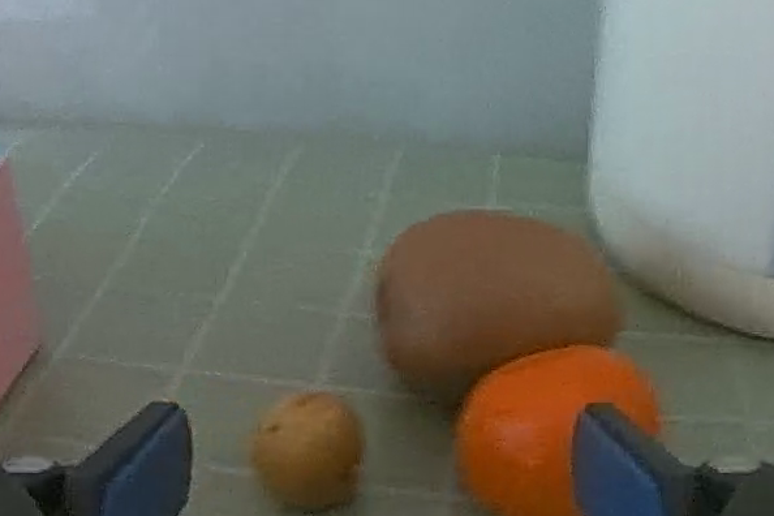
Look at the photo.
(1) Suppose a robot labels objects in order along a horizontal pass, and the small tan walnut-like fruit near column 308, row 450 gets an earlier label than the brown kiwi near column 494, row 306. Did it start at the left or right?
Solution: Left.
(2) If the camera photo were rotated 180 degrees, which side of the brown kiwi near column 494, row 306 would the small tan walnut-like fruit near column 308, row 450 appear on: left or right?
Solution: Right.
